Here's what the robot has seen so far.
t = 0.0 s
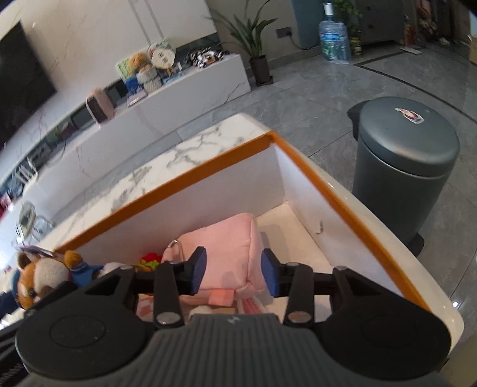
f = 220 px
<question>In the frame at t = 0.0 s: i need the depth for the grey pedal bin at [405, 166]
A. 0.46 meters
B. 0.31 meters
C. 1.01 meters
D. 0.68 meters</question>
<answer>B</answer>
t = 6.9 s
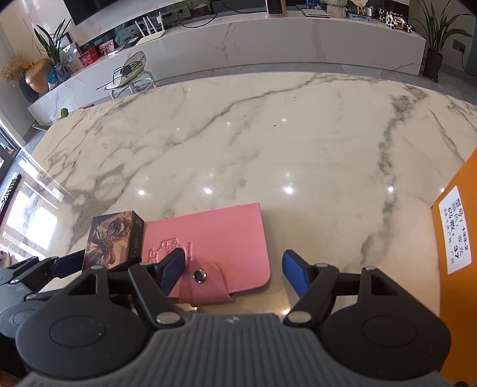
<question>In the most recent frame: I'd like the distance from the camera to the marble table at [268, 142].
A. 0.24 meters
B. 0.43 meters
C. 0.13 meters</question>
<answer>A</answer>
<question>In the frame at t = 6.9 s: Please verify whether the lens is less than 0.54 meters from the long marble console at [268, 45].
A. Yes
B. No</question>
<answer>B</answer>
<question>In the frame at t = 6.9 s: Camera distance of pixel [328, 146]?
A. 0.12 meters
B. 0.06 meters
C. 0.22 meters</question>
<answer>C</answer>
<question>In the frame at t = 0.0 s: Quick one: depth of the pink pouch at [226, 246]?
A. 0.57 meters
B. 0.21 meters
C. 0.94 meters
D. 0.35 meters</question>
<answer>B</answer>
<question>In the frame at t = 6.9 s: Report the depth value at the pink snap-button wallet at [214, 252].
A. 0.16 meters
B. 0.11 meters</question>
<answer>A</answer>
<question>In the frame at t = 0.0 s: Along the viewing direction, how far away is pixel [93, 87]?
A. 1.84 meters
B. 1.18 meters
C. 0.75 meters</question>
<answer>B</answer>
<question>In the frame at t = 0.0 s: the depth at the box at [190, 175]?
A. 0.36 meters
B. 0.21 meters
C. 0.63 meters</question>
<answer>B</answer>
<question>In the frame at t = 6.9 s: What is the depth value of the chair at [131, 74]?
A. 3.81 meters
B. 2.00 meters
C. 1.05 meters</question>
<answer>C</answer>
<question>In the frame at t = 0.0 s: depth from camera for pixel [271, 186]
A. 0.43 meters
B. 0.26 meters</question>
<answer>B</answer>
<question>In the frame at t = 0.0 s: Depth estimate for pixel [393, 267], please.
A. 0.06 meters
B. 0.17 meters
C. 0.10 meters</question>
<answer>C</answer>
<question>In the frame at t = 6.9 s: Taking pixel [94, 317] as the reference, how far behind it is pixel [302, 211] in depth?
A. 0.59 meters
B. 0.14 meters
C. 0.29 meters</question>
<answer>B</answer>
